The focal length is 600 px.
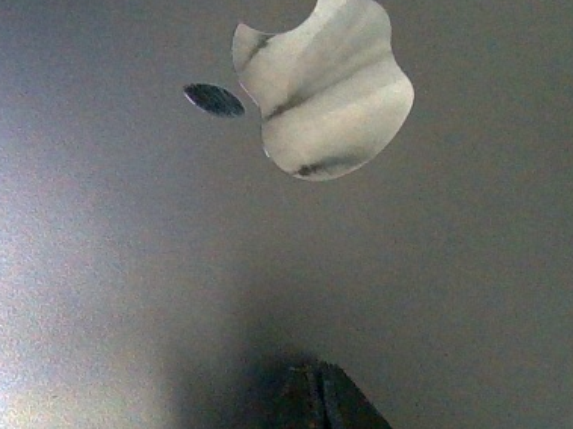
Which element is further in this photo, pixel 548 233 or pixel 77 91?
pixel 548 233

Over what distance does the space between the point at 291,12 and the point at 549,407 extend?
86mm

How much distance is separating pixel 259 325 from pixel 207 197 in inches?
0.91

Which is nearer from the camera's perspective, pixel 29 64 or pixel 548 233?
pixel 29 64

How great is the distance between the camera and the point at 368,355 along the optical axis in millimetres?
105

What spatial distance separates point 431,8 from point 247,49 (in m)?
0.035

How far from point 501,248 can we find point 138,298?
0.066m

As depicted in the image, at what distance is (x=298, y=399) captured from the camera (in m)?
0.084

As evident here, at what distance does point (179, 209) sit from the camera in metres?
0.097

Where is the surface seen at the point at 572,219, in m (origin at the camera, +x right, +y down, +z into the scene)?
(0.054, 0.001, 0.116)

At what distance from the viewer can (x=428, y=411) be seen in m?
0.107

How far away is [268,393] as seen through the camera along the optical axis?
0.100 meters

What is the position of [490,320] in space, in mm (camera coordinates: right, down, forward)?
(37, 20, 112)

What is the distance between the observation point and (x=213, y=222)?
0.099 meters

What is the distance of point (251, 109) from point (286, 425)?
0.051 metres

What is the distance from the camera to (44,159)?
9.2cm

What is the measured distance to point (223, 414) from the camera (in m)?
0.098

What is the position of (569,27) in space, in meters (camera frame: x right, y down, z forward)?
(0.052, -0.035, 0.117)

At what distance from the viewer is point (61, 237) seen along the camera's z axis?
0.304 feet

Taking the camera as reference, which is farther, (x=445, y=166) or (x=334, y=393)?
(x=445, y=166)

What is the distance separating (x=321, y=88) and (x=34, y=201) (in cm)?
5.1
